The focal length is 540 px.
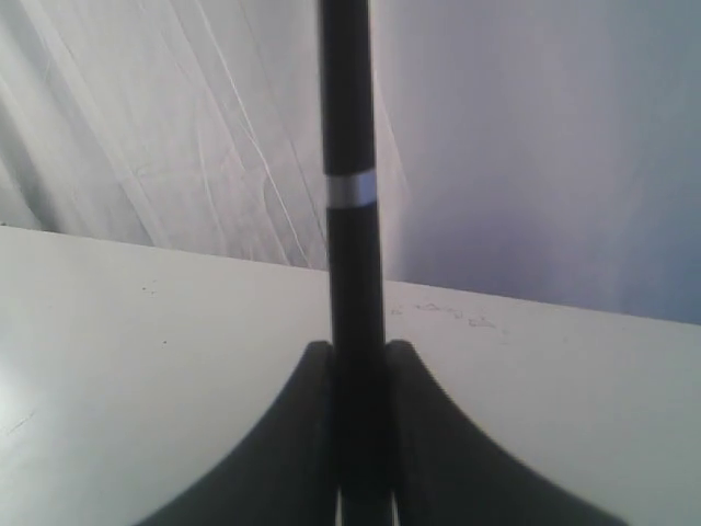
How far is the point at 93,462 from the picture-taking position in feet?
1.355

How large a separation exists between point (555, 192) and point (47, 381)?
1.656 ft

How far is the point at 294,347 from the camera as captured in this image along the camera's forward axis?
467 millimetres

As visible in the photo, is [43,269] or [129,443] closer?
[129,443]

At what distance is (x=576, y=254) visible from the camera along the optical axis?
47.5 centimetres

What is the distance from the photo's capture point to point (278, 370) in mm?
445

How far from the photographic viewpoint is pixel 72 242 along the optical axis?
871 millimetres

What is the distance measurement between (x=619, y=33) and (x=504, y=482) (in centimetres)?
38.5

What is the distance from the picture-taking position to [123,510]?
1.196 ft

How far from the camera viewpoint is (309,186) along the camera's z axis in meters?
0.655

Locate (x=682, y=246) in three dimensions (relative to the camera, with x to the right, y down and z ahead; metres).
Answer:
(0.257, 0.005, 0.420)

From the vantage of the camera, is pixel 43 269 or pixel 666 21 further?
pixel 43 269

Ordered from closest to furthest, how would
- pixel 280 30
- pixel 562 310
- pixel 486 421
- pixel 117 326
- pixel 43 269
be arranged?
1. pixel 486 421
2. pixel 562 310
3. pixel 280 30
4. pixel 117 326
5. pixel 43 269

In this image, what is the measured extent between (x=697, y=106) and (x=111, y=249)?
733mm

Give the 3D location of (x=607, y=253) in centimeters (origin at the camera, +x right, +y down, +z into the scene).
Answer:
(21.8, 1.2, 45.9)

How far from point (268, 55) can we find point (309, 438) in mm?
554

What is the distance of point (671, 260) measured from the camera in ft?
1.413

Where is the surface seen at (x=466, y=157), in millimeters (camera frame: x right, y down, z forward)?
(105, -74, 484)

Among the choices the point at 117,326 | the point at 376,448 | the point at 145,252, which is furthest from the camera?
the point at 145,252

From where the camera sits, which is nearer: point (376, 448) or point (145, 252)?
point (376, 448)

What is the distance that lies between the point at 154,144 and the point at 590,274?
633mm

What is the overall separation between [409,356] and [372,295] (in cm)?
2.1

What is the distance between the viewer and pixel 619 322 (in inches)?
15.11
